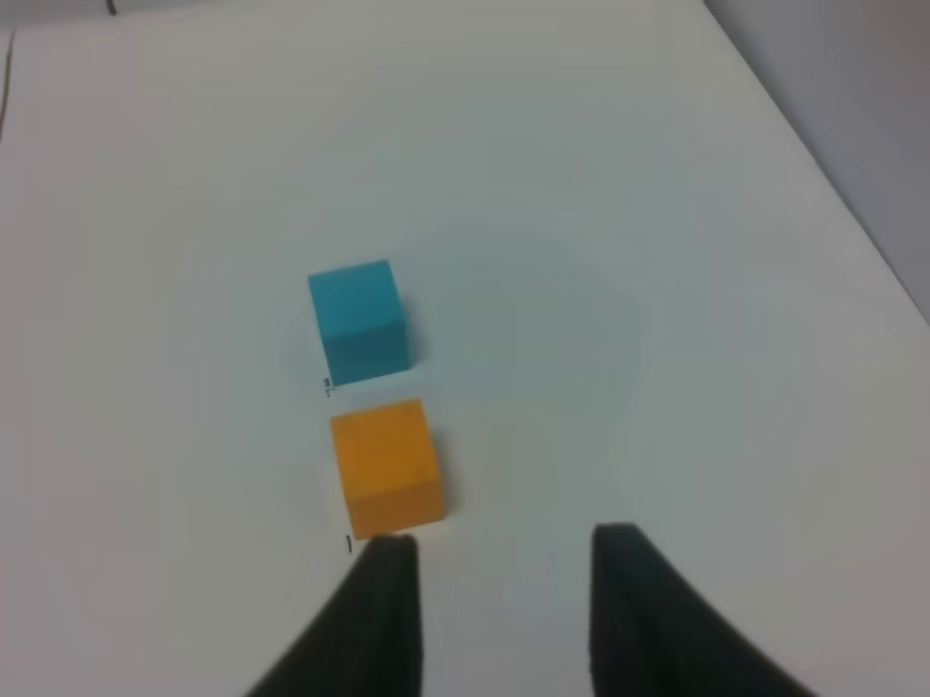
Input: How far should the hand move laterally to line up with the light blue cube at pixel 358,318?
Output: 0.046m left
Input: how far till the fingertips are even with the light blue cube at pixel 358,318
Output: 0.293m
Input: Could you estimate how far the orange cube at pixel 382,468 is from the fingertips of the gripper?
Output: 0.253m
